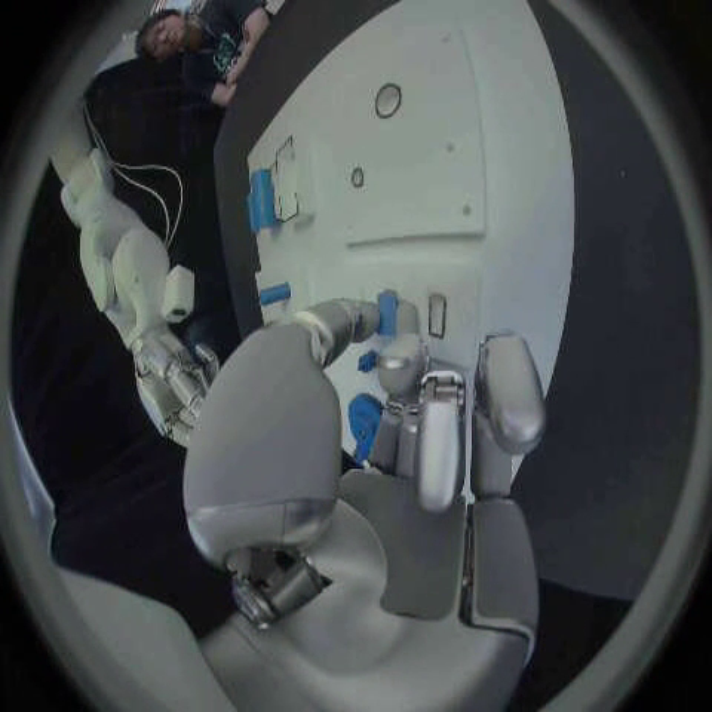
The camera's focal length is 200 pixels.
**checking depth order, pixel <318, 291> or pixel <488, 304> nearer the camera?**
pixel <488, 304>

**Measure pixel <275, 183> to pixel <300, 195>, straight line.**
~0.071 metres

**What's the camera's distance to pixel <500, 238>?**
~0.085 metres

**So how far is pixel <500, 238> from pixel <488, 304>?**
~0.031 metres

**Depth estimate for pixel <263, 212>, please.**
~0.208 metres

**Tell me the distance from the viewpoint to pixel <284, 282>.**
~0.252 metres

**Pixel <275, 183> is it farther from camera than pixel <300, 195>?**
yes

